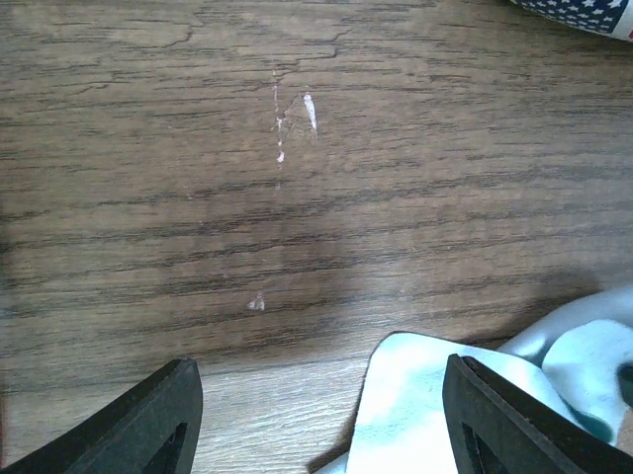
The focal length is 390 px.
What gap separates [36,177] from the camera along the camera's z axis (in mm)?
110

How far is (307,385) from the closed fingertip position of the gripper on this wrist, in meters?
0.038

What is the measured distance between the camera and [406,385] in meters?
0.133

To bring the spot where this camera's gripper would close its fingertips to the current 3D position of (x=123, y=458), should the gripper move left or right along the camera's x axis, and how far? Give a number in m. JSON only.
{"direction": "left", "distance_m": 0.032}

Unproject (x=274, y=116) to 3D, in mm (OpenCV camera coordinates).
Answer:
(-14, -39, 122)

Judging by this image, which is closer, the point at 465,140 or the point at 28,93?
the point at 28,93

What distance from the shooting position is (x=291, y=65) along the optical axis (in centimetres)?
12.1

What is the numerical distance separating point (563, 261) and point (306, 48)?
12.1 cm

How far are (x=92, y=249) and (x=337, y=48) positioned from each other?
98 millimetres

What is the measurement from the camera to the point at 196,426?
92mm

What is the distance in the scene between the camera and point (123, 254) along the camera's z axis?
0.116m

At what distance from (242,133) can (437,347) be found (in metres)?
0.098

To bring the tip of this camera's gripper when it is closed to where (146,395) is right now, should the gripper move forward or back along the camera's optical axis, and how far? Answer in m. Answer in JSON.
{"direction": "back", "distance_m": 0.024}

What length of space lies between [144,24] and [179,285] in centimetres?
7.8

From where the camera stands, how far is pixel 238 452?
5.02 inches

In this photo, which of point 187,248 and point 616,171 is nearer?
point 187,248

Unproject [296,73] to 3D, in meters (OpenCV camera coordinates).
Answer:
(-0.008, -0.053, 0.122)

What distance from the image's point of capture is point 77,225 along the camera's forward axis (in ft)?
0.370

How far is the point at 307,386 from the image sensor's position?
130mm

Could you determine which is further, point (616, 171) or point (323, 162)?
point (616, 171)

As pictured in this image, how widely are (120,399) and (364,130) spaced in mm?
101

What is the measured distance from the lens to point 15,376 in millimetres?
112

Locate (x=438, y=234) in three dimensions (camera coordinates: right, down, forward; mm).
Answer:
(41, -2, 136)

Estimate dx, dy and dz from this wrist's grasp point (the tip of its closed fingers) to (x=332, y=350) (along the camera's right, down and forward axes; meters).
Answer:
(0.004, 0.002, 0.036)
